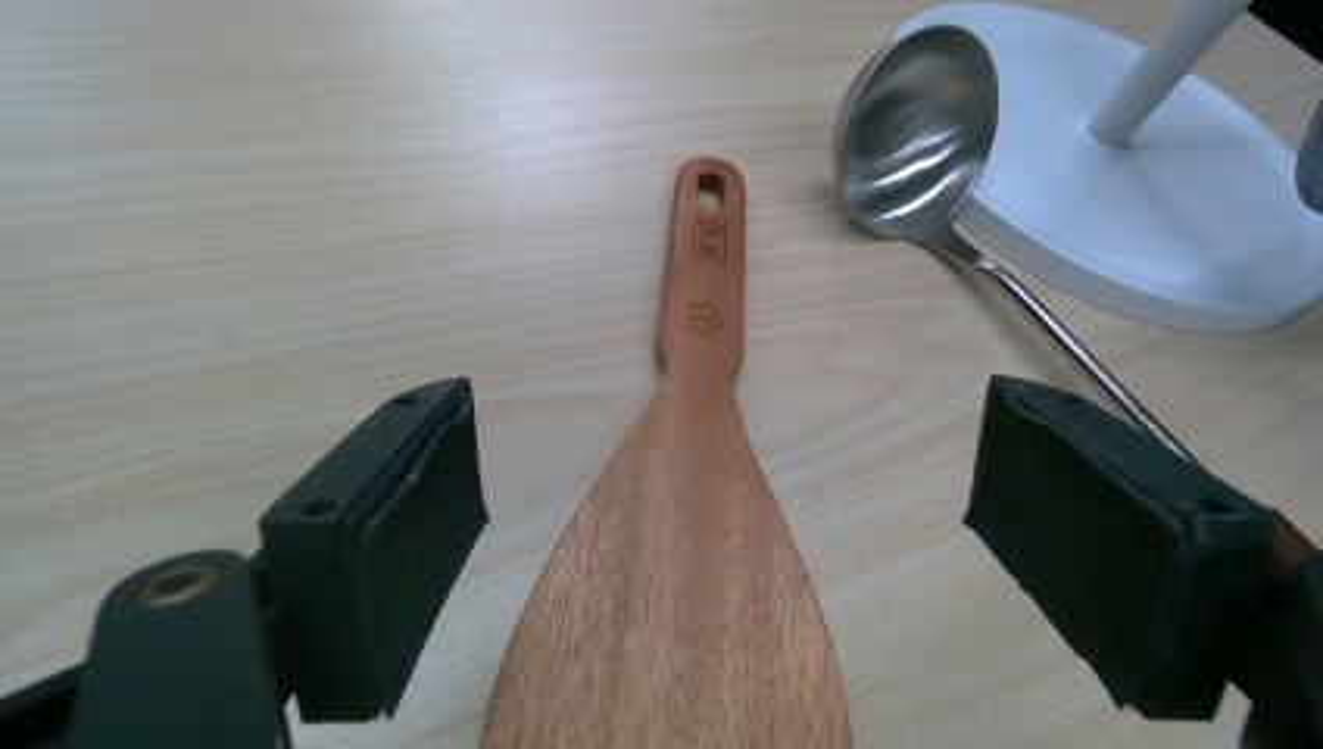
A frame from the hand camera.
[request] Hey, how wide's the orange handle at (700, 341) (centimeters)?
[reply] around 2.3 cm
